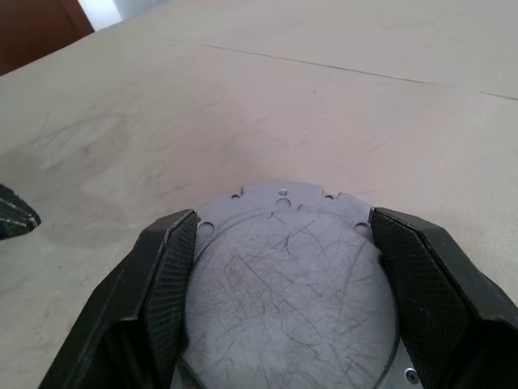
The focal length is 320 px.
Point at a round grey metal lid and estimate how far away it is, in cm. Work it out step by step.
Position in the image: (290, 308)
Opposite edges: (188, 285), (388, 285)
Apparent size = 388 − 188 = 200 px
Physical size ≈ 5.2 cm
Distance from the camera = focal length × physical size ÷ apparent size = 320 × 5.2 ÷ 200 = 8.3 cm
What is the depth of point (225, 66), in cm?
26.1
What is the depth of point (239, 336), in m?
0.07
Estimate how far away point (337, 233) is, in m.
0.09
